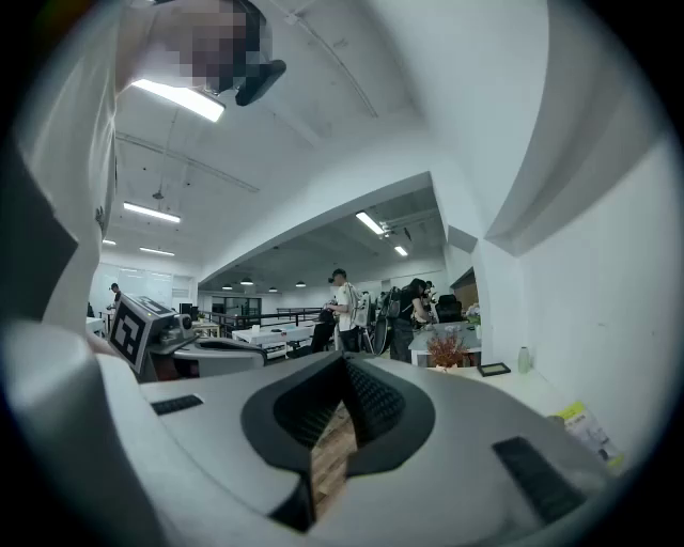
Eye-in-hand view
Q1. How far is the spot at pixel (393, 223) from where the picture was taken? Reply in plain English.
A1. 3.38 metres, roughly.

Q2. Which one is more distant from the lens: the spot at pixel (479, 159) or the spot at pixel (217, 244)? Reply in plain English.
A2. The spot at pixel (217, 244) is the farther one.

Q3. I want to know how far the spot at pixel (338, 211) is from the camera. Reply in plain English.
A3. It's roughly 1.62 metres from the lens.

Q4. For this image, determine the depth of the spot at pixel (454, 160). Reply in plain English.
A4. It's about 0.83 metres away.

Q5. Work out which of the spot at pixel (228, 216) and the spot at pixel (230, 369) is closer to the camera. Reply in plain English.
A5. The nearer one is the spot at pixel (230, 369).

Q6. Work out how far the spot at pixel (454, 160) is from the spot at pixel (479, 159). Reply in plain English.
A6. It comes to 0.48 metres.

